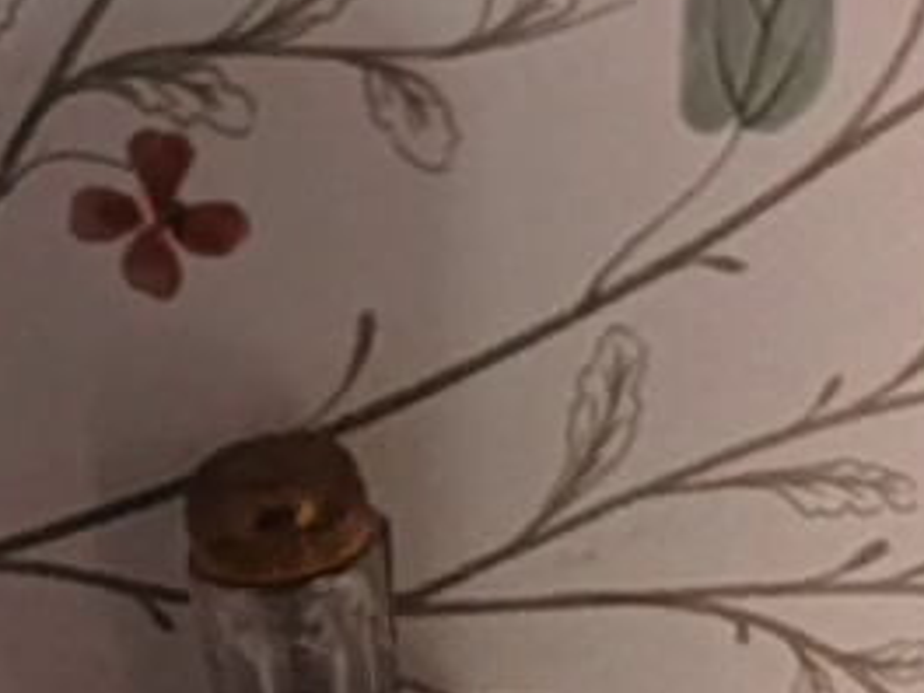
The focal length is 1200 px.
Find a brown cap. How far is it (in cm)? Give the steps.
Position in the image: (274, 505)
Endpoints: (187, 525), (366, 495)
Span in the image = √((366 - 187)² + (525 - 495)²) = 181 px
Real span ≈ 1.4 cm
Distance = focal length × real span / span in the image = 1200 × 1.4 / 181 = 9.3 cm
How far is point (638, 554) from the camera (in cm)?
9.4
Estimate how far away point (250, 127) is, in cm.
8.8
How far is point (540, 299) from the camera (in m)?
0.091
